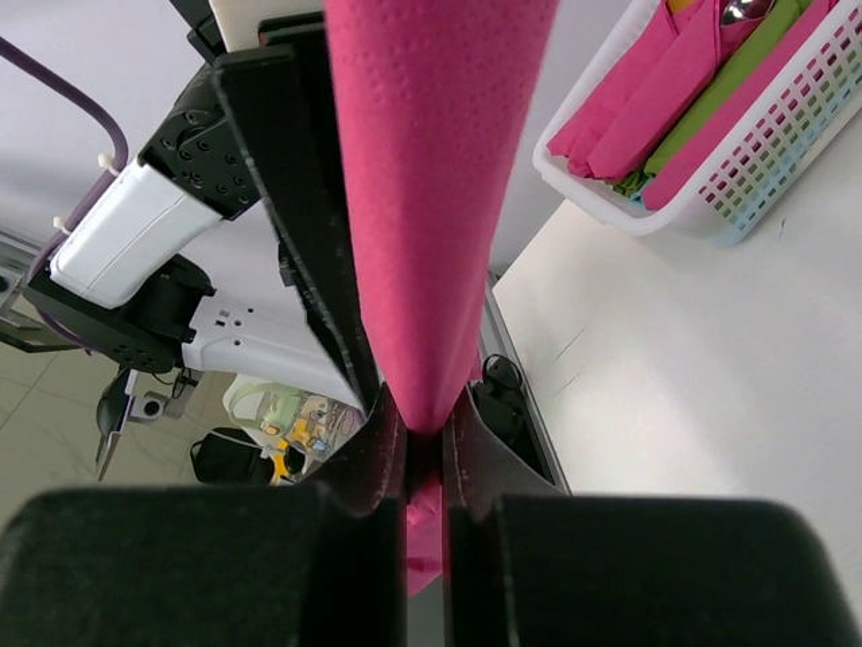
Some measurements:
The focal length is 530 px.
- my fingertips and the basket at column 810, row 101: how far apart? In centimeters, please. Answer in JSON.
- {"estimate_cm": 36.1}
